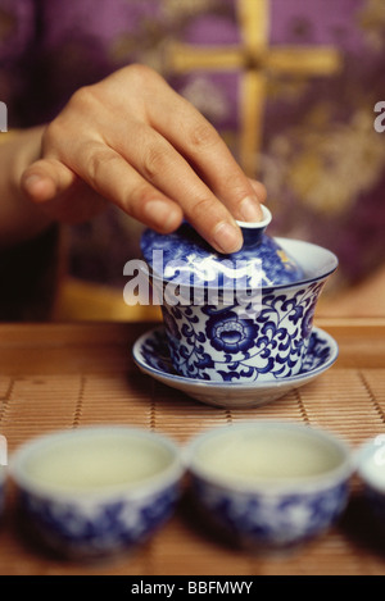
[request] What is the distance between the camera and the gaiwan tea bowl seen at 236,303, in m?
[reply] 0.628
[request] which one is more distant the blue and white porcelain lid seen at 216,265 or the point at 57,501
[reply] blue and white porcelain lid seen at 216,265
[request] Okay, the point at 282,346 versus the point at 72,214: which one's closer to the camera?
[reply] point at 282,346
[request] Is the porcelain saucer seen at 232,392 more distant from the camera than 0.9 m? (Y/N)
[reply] N
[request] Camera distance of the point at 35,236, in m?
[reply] 0.930
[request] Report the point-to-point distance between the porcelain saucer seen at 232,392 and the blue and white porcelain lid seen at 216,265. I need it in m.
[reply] 0.068
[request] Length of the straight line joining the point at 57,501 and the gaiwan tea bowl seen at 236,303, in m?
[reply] 0.173
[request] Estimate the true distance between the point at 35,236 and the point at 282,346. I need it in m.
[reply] 0.338
